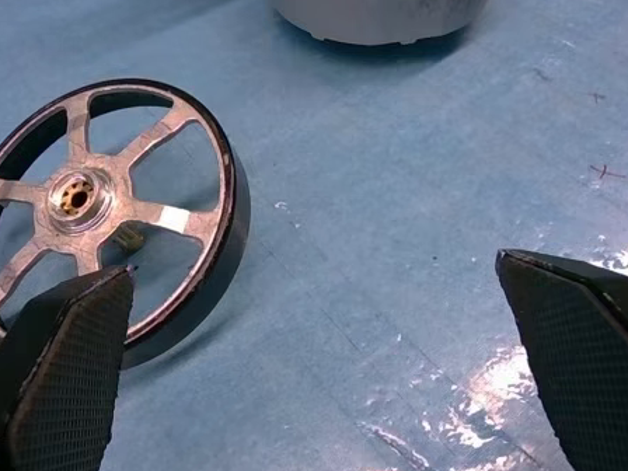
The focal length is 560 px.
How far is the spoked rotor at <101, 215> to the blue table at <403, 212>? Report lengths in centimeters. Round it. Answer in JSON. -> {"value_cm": 9}
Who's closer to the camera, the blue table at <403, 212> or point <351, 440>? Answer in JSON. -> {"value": "point <351, 440>"}
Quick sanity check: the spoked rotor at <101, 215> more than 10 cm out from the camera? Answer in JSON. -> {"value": true}
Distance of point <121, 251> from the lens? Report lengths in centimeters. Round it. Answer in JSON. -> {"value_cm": 17}
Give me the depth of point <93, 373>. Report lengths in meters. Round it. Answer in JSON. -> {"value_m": 0.08}
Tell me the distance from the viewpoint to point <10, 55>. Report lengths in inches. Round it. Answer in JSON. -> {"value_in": 9}
